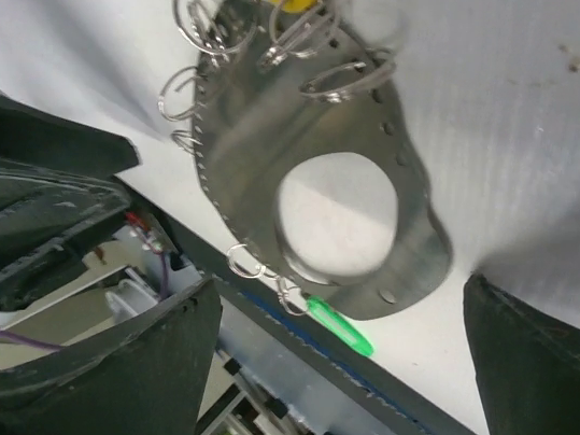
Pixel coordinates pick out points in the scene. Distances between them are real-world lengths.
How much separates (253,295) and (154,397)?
0.933 ft

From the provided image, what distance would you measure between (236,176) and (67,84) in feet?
0.68

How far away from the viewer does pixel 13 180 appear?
208 millimetres

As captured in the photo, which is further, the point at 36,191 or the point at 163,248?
the point at 163,248

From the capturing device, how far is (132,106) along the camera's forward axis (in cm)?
27.2

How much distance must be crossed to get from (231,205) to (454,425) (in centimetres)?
17.1

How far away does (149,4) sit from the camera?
176 millimetres

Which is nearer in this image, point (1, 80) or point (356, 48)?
point (356, 48)

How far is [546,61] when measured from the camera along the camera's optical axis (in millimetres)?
80

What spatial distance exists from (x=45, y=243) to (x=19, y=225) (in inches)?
0.54

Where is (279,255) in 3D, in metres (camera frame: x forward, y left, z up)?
(0.235, 0.005, -0.019)

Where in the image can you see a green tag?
[339,326]

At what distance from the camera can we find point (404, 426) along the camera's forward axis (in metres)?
0.33

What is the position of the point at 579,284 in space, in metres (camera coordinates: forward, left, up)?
(0.108, -0.073, -0.017)

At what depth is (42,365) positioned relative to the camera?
8.4 cm

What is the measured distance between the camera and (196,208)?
1.058 ft

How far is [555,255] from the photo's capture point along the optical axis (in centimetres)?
10.8

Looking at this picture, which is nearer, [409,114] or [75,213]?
[409,114]
